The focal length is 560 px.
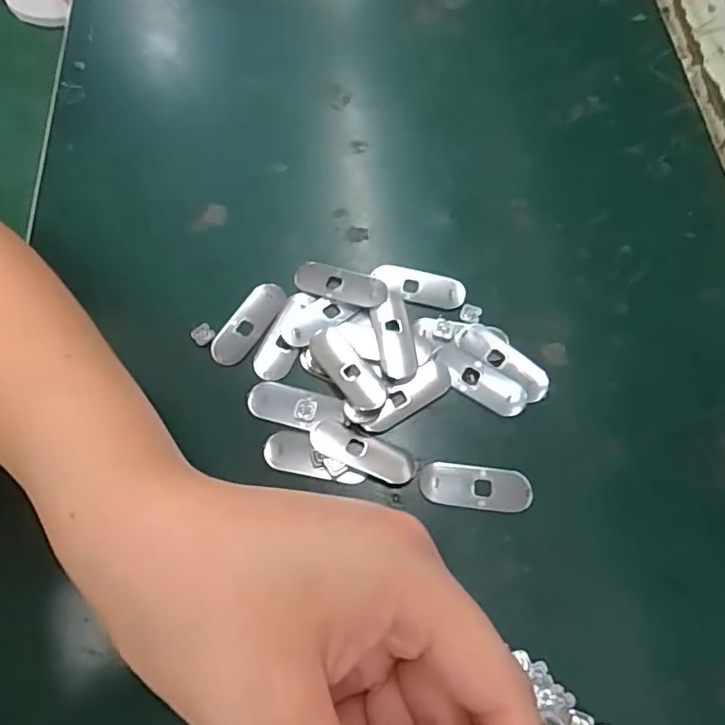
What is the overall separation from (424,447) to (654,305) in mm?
144

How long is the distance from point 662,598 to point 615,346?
0.386ft

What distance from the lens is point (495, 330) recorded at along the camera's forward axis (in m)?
0.288

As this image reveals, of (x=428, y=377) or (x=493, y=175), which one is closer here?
(x=428, y=377)

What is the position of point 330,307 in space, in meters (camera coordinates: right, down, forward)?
(-0.017, -0.029, 0.296)

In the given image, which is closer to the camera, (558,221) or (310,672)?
(310,672)

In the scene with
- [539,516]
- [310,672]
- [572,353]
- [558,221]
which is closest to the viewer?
[310,672]

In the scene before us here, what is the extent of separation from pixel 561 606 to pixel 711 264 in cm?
19.7

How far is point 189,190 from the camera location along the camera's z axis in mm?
330

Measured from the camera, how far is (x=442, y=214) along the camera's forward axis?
32.0 centimetres

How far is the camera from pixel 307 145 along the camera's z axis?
0.340 m

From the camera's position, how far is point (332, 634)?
0.125m

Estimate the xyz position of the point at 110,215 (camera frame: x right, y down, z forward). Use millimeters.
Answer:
(-144, -84, 322)

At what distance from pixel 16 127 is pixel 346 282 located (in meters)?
1.363

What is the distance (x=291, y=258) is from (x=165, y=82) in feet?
0.531

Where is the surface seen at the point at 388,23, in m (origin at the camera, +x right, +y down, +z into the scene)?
(0.017, -0.230, 0.382)

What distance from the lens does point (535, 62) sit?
1.171 ft

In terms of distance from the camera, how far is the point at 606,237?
31.3 centimetres

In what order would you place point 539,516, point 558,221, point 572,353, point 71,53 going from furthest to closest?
point 71,53
point 558,221
point 572,353
point 539,516

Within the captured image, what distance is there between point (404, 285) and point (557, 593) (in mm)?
165

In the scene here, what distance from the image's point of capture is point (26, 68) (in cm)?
129.5

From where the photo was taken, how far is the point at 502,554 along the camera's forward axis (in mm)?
250

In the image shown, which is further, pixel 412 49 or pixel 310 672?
pixel 412 49
